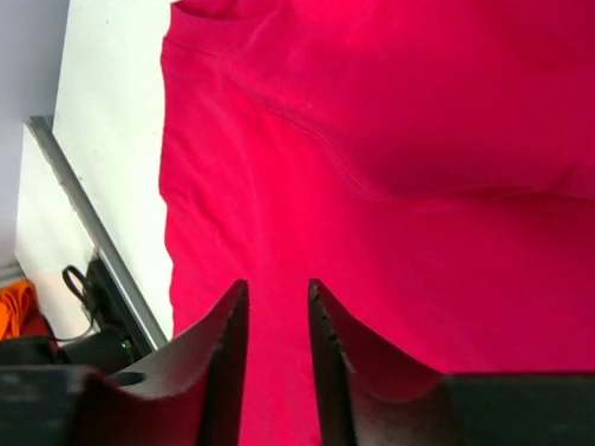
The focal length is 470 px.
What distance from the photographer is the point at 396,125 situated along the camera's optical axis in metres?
0.200

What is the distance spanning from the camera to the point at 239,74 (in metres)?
0.248

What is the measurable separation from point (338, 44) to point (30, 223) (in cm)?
56.7

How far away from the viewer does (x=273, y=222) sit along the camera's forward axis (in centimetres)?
27.8

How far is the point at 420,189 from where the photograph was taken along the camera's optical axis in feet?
0.660

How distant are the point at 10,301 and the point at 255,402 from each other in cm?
51.9

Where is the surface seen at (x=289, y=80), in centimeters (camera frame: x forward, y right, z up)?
(23.3, -0.4, 7.1)

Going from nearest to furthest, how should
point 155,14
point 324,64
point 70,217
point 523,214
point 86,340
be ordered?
point 523,214, point 324,64, point 155,14, point 86,340, point 70,217

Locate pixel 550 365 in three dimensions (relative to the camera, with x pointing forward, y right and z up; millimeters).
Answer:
(181, 98, -55)

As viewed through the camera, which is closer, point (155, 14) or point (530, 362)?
point (530, 362)

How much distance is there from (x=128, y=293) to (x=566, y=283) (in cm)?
39.1

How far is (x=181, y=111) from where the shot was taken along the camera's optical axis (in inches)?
12.29

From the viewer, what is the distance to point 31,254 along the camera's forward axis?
25.73 inches

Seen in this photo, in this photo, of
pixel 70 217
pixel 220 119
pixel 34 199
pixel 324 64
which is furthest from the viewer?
pixel 34 199

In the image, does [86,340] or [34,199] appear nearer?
[86,340]

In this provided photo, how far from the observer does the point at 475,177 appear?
6.99 inches

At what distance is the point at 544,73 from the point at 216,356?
0.442 ft

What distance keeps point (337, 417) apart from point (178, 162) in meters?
0.276

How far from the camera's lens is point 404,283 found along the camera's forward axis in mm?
221

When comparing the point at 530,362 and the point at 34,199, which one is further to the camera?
the point at 34,199

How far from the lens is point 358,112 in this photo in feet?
0.702

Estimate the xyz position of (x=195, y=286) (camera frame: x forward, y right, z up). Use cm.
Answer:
(36.0, -8.0, -4.9)

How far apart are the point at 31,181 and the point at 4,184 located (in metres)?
0.058
